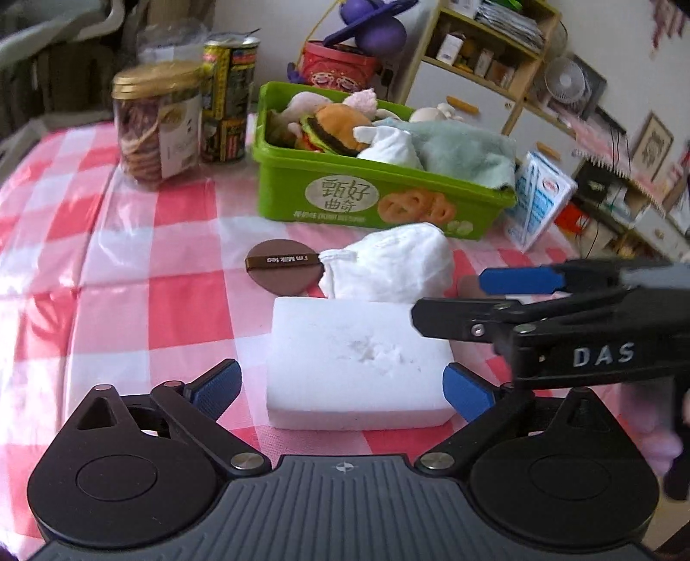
Please report the distance between the lens and the spot @ (283, 270). I need it in cm.
Answer: Approximately 22.1 cm.
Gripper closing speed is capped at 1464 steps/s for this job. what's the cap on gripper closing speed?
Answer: It's capped at 1464 steps/s.
Work out how far the point at (573, 263) is from the camera's viewpoint. I need it in cm.
Answer: Approximately 16.1 cm.
Depth ordering question: the table @ (129, 259) in front of the point at (282, 76) relative to the camera? Yes or no?
Answer: Yes.
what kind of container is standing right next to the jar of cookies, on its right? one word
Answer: can
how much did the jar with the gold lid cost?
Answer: Can't tell, there's no way to know its price from the photo.
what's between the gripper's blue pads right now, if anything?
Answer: a white block-like package
